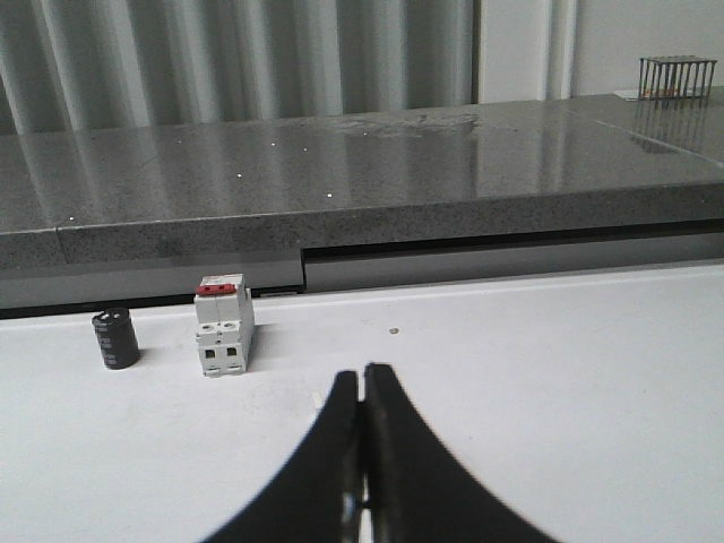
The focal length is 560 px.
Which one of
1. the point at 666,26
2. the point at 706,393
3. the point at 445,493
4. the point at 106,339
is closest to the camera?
the point at 445,493

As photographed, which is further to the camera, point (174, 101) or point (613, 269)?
point (174, 101)

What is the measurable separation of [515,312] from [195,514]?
33.6 centimetres

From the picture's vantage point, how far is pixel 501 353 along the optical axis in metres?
0.476

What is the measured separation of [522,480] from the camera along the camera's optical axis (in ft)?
1.144

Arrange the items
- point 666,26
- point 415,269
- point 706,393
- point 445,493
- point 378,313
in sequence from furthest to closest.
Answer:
point 666,26, point 415,269, point 378,313, point 706,393, point 445,493

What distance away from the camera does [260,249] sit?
55.6 cm

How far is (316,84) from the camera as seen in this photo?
1.045 metres

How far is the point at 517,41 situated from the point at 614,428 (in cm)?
85.1

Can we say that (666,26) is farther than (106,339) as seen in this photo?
Yes

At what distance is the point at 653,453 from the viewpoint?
364 millimetres

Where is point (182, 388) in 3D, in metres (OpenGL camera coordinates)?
(-0.142, -0.105, -0.454)

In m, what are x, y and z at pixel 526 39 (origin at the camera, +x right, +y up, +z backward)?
(0.314, 0.409, -1.047)

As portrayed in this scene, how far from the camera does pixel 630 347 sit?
0.475 meters

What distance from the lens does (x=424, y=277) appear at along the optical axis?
596 millimetres

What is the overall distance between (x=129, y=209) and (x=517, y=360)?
410 millimetres

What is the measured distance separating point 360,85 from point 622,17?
1.645 ft

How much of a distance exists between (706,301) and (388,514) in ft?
1.884

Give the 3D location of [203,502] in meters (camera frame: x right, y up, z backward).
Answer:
(-0.096, -0.151, -0.346)

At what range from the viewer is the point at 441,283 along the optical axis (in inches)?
23.51

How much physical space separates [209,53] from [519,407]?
858mm

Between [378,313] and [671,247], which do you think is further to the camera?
[671,247]

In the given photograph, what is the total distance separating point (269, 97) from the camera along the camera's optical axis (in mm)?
1041
